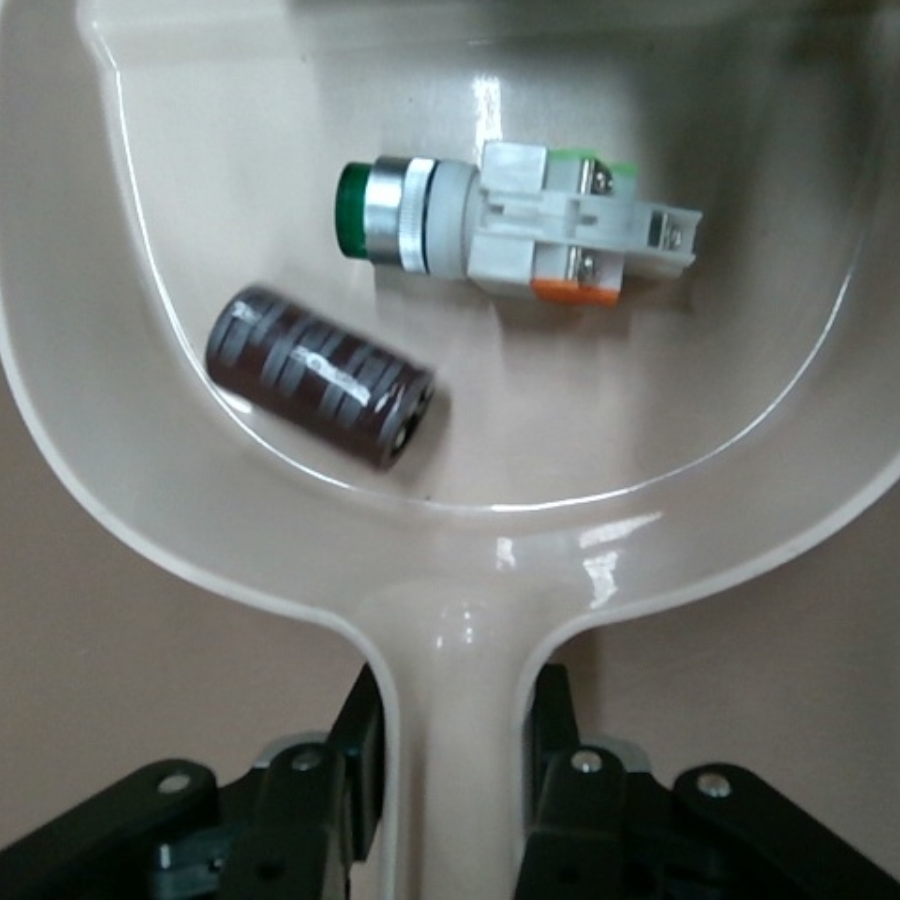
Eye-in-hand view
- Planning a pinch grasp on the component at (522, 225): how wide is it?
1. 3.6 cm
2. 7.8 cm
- 1
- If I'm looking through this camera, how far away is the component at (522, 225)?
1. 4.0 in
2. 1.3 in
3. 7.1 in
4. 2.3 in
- 3
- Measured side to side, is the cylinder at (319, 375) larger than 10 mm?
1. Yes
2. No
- 1
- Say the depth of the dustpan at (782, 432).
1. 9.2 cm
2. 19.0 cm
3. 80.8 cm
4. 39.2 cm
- 2
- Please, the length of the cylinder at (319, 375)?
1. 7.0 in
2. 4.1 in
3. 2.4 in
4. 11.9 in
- 3
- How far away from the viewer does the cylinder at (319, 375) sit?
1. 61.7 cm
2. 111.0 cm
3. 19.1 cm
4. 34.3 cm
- 3
